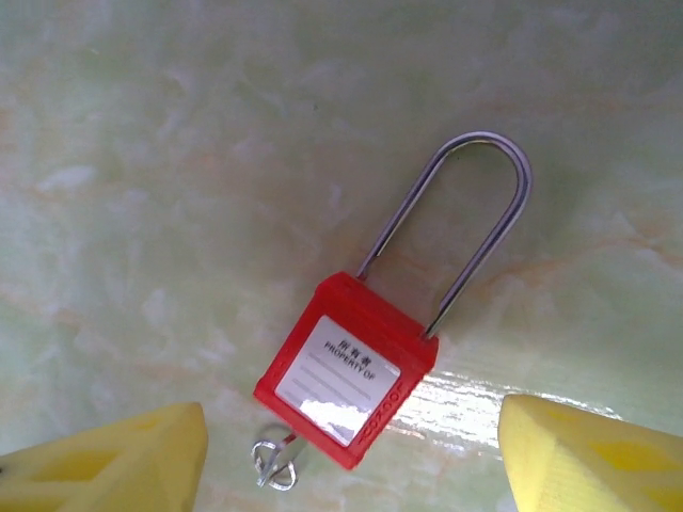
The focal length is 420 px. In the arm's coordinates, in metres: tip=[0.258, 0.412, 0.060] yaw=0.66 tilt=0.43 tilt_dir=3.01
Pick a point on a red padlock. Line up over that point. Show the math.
Red padlock: at (342, 384)
Where the gripper would land: (379, 374)
Gap right in the image ≈ -0.011 m
Gap up in the image ≈ -0.004 m
Image right, in the arm's axes = (cos(yaw), sin(yaw)) = (cos(0.66), sin(0.66)) = (0.790, 0.613)
Image up, in the arm's axes = (-sin(yaw), cos(yaw)) = (-0.613, 0.790)
Move = gap right × image right + gap up × image up = -0.011 × (0.790, 0.613) + (-0.004) × (-0.613, 0.790) = (-0.006, -0.010) m
New position = tip + move = (0.258, 0.412) + (-0.006, -0.010) = (0.252, 0.402) m
Distance to move = √((-0.006)² + (-0.010)²) = 0.012 m
Lined up already (within 0.02 m)? 0.012 < 0.02, so yes
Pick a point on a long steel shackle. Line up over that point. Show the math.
Long steel shackle: at (459, 213)
Where the gripper would land: (379, 374)
Gap right in the image ≈ 0.020 m
Gap up in the image ≈ 0.044 m
Image right, in the arm's axes = (cos(yaw), sin(yaw)) = (cos(0.66), sin(0.66)) = (0.790, 0.613)
Image up, in the arm's axes = (-sin(yaw), cos(yaw)) = (-0.613, 0.790)
Move = gap right × image right + gap up × image up = 0.020 × (0.790, 0.613) + 0.044 × (-0.613, 0.790) = (-0.011, 0.047) m
New position = tip + move = (0.258, 0.412) + (-0.011, 0.047) = (0.247, 0.459) m
Distance to move = √((-0.011)² + 0.047²) = 0.048 m
Lined up already (within 0.02 m)? 0.048 ≥ 0.02, so no
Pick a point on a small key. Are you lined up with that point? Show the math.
Small key: at (275, 461)
Where the gripper would land: (379, 374)
Gap right in the image ≈ -0.045 m
Gap up in the image ≈ -0.047 m
Image right, in the arm's axes = (cos(yaw), sin(yaw)) = (cos(0.66), sin(0.66)) = (0.790, 0.613)
Image up, in the arm's axes = (-sin(yaw), cos(yaw)) = (-0.613, 0.790)
Move = gap right × image right + gap up × image up = -0.045 × (0.790, 0.613) + (-0.047) × (-0.613, 0.790) = (-0.007, -0.065) m
New position = tip + move = (0.258, 0.412) + (-0.007, -0.065) = (0.251, 0.347) m
Distance to move = √((-0.007)² + (-0.065)²) = 0.065 m
Lined up (within 0.02 m)? 0.065 ≥ 0.02, so no
